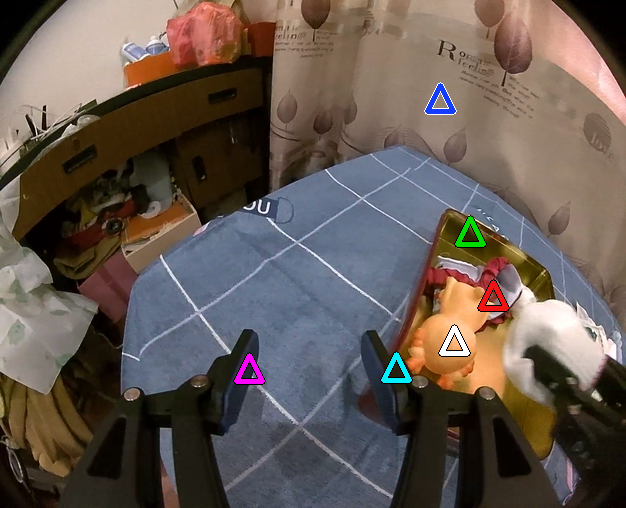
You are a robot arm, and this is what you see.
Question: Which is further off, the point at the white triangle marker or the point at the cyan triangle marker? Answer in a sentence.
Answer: Between the point at the white triangle marker and the point at the cyan triangle marker, the greater distance from the camera belongs to the point at the white triangle marker.

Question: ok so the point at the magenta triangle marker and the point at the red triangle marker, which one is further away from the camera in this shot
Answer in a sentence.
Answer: Of the pair the point at the magenta triangle marker and the point at the red triangle marker, the one farther out is the point at the red triangle marker.

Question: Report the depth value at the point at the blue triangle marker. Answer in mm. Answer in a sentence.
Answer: The range from the camera to the point at the blue triangle marker is 347 millimetres.

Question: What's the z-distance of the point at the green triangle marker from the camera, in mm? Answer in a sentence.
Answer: The distance from the camera to the point at the green triangle marker comes out to 240 millimetres.

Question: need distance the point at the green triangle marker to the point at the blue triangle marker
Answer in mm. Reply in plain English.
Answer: Straight-line distance, the point at the green triangle marker to the point at the blue triangle marker: 335 millimetres.

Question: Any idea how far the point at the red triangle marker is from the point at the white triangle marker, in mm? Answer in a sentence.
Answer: The segment joining the point at the red triangle marker and the point at the white triangle marker has a length of 86 millimetres.

